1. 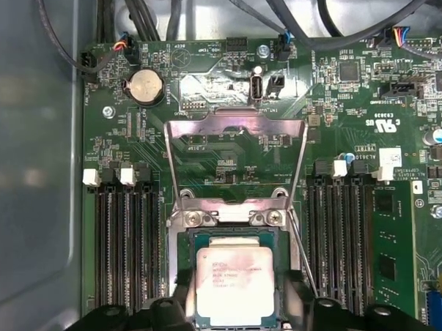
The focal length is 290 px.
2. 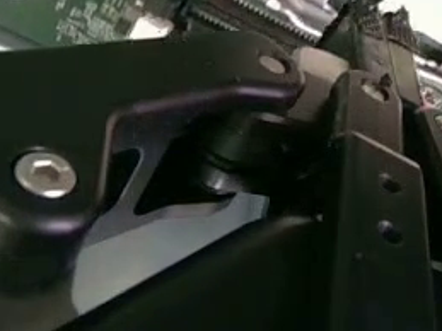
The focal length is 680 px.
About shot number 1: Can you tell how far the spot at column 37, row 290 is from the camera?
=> Approx. 0.136 m.
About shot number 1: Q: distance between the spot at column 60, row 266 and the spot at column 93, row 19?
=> Approx. 0.155 m.
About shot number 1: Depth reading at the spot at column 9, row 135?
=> Approx. 0.120 m.
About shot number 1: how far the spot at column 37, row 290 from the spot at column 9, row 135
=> Approx. 0.073 m.
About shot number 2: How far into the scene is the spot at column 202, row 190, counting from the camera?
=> Approx. 0.110 m.
